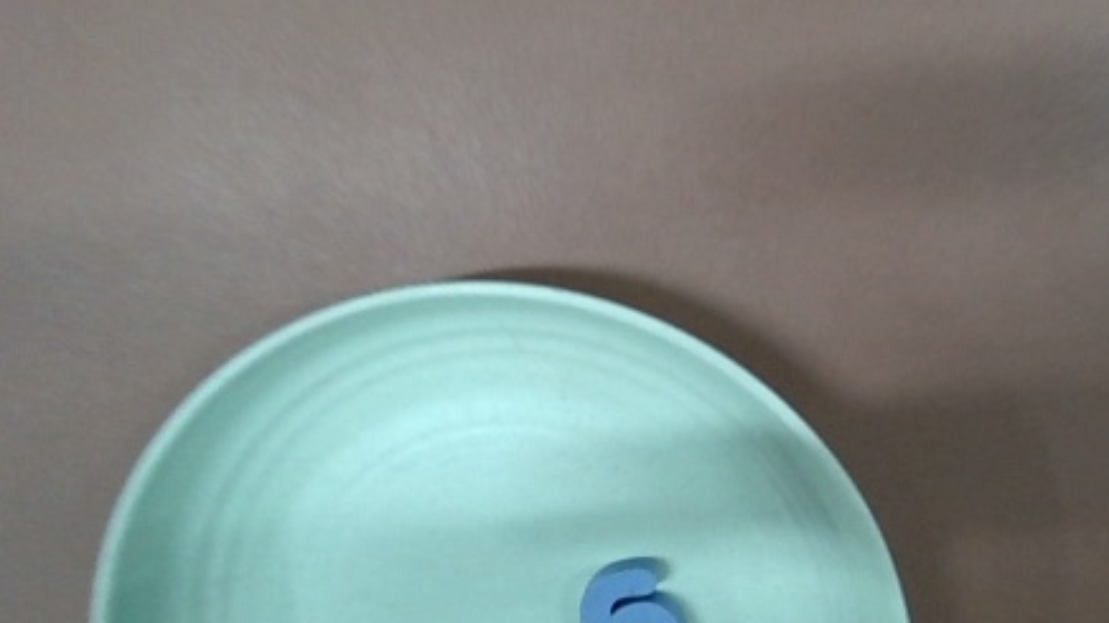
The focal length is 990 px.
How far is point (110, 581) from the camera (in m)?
0.237
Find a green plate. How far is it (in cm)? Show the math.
Position in the image: (405, 481)
Endpoints: (95, 605), (901, 605)
Size in pixels = 901 - 95 = 806 px
True size: about 19.4 cm
Distance = focal length * true size / size in pixels = 990 * 19.4 / 806 = 23.8 cm
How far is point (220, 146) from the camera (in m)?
0.246
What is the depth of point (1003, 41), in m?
0.233
